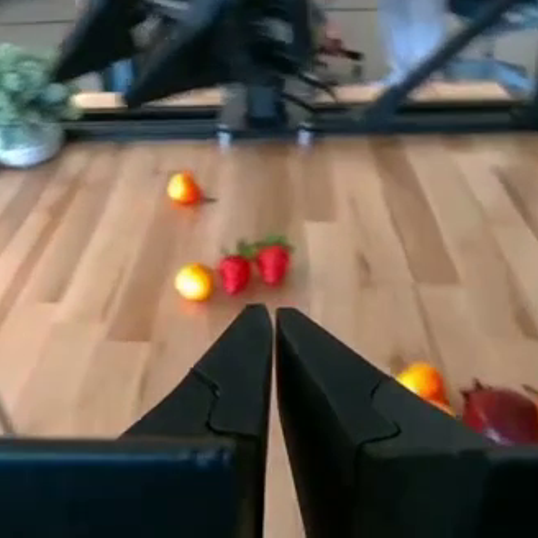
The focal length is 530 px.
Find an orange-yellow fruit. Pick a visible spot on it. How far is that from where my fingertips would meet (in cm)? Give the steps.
Where the fingertips would meet: pixel (272, 339), depth ≈ 11.0 cm
Orange-yellow fruit: pixel (425, 373), depth ≈ 35.9 cm
Forward = object depth - fingertip depth = 35.9 - 11.0 = 24.9 cm
Right of the fingertips ≈ 12.7 cm
Down from the fingertips ≈ 6.7 cm
Straight-line distance = sqrt(forward^2 + right^2 + down^2) = sqrt(24.9^2 + 12.7^2 + 6.7^2) = 28.7 cm
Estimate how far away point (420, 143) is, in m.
0.688
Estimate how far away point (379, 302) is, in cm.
45.6
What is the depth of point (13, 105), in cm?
62.0
